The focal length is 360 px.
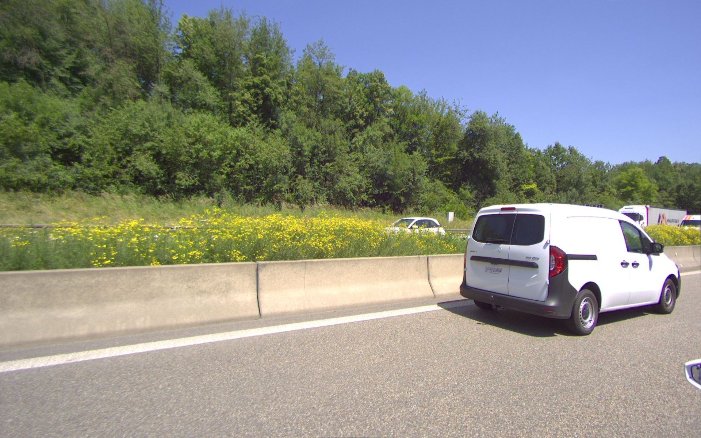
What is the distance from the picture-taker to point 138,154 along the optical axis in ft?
87.2

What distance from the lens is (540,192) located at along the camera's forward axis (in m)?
65.3

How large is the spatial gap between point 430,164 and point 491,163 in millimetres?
8698

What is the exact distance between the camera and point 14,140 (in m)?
23.1

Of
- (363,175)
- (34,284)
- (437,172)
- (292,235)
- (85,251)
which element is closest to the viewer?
(34,284)

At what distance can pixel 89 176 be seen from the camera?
26.2 meters

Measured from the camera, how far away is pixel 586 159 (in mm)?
71243

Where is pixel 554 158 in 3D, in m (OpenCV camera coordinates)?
(44.20, -13.29, 79.17)

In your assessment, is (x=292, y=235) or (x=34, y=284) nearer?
(x=34, y=284)

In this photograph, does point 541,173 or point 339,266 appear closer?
point 339,266

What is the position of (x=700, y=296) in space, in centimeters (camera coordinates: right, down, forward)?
(756, 156, 784)

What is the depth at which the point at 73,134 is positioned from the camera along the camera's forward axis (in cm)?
2608

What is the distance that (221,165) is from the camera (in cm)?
3218

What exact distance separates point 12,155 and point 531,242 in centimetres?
2957

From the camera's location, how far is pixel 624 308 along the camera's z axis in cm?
637

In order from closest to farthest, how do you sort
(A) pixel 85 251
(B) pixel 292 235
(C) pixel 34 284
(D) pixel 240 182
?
(C) pixel 34 284
(A) pixel 85 251
(B) pixel 292 235
(D) pixel 240 182

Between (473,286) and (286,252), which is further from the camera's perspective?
(286,252)

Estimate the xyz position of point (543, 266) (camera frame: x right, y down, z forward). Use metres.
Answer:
(2.39, 0.54, 4.52)

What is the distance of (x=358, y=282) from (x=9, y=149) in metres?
28.6

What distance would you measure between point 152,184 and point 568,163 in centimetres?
7290

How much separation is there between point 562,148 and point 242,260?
8532 cm

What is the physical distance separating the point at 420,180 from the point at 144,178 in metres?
27.3

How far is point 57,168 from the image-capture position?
2670cm
